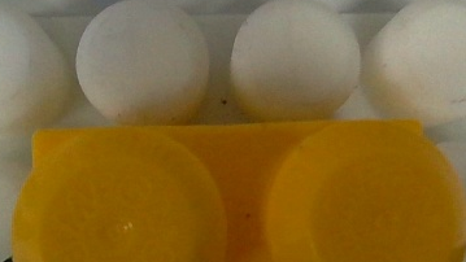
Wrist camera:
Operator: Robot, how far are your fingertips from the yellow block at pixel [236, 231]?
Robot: 24 mm.
